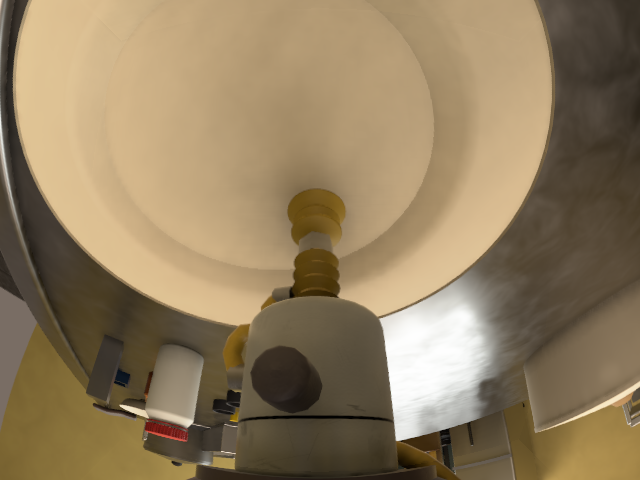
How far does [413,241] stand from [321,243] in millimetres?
46

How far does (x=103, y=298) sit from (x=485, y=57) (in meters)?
0.463

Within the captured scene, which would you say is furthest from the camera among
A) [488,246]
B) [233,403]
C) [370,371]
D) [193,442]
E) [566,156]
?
[193,442]

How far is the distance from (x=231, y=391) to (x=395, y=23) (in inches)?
27.63

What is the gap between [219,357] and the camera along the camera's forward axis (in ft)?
1.473

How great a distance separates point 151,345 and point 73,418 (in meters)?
2.764

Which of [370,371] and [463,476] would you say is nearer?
[370,371]

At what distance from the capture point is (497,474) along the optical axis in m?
1.582

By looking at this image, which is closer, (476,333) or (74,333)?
(476,333)

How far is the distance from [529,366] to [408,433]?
1112 millimetres

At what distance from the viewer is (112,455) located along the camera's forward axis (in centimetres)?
170.0

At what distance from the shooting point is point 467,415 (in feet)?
3.531

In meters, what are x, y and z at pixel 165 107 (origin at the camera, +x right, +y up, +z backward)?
(-0.056, 0.048, -0.089)

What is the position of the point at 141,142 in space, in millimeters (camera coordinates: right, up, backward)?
(-71, 39, -98)

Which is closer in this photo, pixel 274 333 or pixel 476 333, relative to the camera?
pixel 274 333

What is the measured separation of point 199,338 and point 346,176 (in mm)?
384

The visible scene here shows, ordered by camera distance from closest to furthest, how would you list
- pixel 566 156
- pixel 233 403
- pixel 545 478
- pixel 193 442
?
pixel 566 156, pixel 233 403, pixel 193 442, pixel 545 478

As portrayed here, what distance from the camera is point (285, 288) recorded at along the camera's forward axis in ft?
0.318

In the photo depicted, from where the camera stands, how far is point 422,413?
2.859ft

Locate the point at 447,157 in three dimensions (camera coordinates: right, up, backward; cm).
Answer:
(4.7, 3.1, -10.0)

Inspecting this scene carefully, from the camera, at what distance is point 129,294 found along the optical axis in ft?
1.049

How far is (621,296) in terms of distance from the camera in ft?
1.144

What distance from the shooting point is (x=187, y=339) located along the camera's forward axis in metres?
0.404
